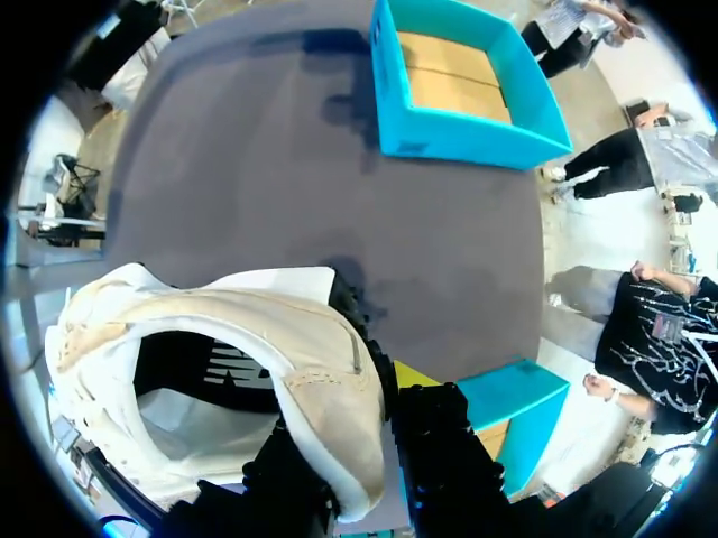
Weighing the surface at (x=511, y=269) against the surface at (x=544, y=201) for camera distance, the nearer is the surface at (x=511, y=269).
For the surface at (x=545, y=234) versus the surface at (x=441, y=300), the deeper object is the surface at (x=545, y=234).
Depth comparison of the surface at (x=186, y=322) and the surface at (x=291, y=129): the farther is the surface at (x=291, y=129).
